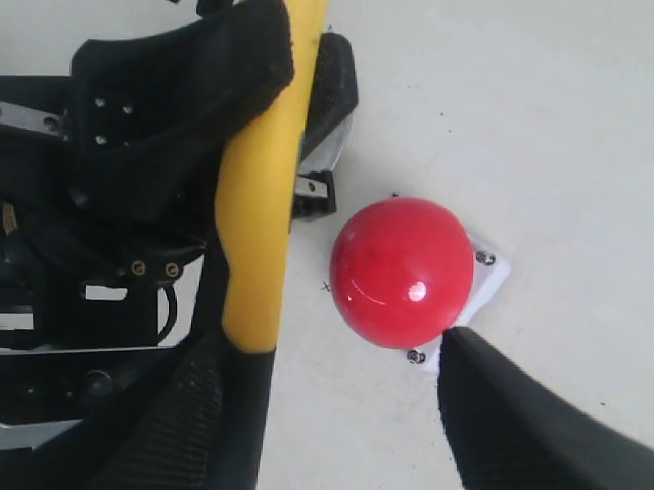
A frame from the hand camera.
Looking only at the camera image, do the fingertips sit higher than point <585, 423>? yes
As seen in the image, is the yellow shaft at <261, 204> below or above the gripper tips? above
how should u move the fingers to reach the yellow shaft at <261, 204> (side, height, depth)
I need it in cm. 1.6 cm to the left; 3.7 cm up; 1.1 cm forward
